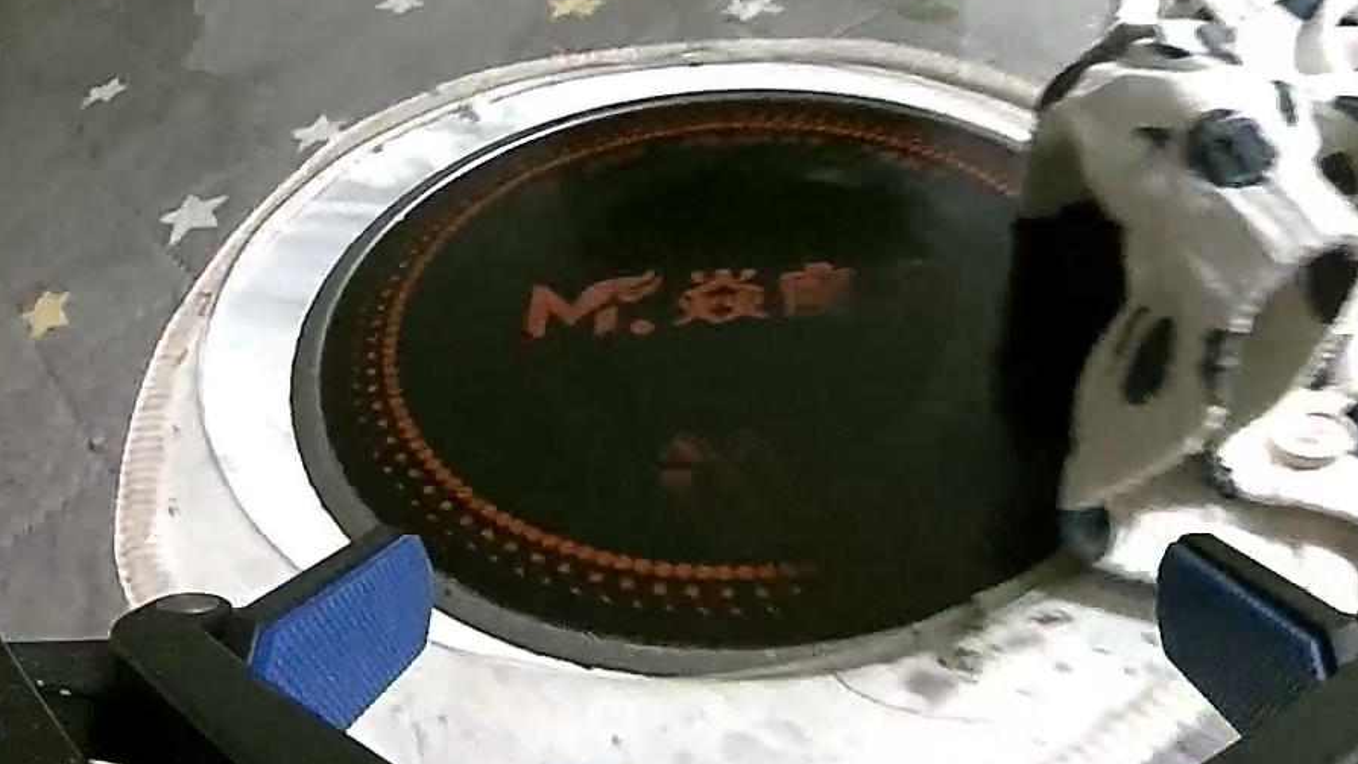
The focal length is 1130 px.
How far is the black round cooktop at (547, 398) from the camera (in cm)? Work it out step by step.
True span ≈ 17.6 cm
Opposite edges: (296, 424), (994, 354)
Span in pixels = √((994 − 296)² + (424 − 354)²) = 702 px
Depth = focal length × true span / span in pixels = 1130 × 17.6 / 702 = 28.3 cm
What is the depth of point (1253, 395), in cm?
20.6
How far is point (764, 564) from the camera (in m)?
0.227
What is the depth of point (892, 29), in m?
0.433
